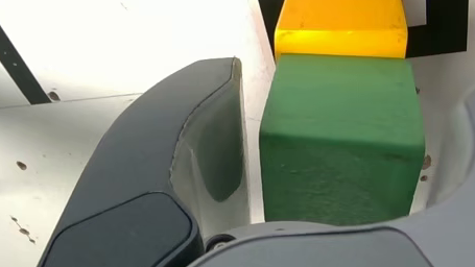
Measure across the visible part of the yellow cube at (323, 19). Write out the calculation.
Real size ≈ 4.0 cm
Endpoints: (279, 20), (405, 19)
Size in the image = √((405 - 279)² + (20 - 19)²) = 126 px
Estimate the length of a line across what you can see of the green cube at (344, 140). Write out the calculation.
Real size ≈ 4.0 cm
Endpoints: (260, 137), (423, 143)
Size in the image = √((423 - 260)² + (143 - 137)²) = 163 px
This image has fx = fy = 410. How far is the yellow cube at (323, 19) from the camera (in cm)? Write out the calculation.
Distance from the camera = focal length · real size / size in the image = 410 · 4.0 / 126 = 13.0 cm
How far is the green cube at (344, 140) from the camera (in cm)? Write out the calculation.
Distance from the camera = focal length · real size / size in the image = 410 · 4.0 / 163 = 10.1 cm
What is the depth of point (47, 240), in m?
0.43
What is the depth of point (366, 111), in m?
0.11
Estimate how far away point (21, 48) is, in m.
0.27
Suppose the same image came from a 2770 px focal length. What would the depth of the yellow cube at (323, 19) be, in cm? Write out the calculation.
Distance from the camera = focal length · real size / size in the image = 2770 · 4.0 / 126 = 87.9 cm
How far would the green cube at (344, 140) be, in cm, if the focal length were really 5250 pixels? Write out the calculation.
Distance from the camera = focal length · real size / size in the image = 5250 · 4.0 / 163 = 128.8 cm
